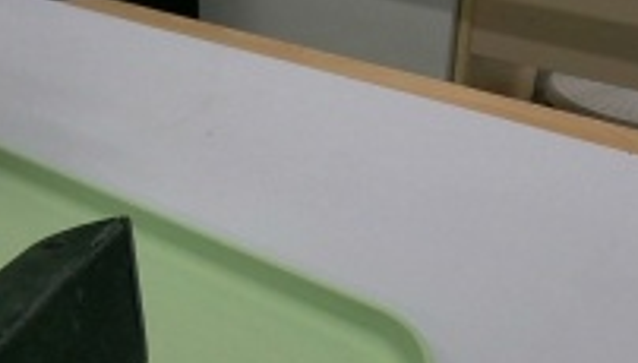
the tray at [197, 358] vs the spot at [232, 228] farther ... the spot at [232, 228]
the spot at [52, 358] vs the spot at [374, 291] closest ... the spot at [52, 358]
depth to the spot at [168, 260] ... 28.8cm
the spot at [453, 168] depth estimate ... 37.0cm
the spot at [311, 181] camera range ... 35.5cm
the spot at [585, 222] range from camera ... 32.1cm
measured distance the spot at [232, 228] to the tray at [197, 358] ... 8.5cm
